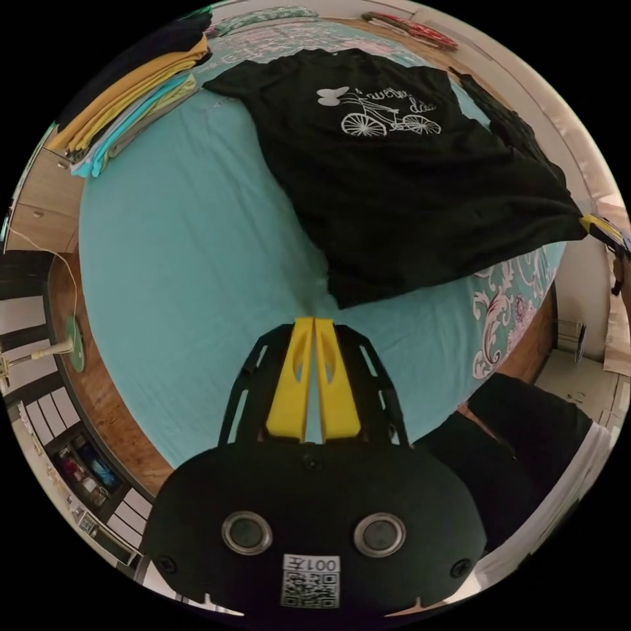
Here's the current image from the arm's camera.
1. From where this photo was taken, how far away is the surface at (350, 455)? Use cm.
Roughly 5 centimeters.
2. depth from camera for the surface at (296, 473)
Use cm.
4 centimeters.
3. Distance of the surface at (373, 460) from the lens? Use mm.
46 millimeters, roughly.
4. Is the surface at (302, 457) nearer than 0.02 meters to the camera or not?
no
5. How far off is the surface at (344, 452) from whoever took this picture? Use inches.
The depth is 2 inches.
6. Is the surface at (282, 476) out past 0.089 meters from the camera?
no
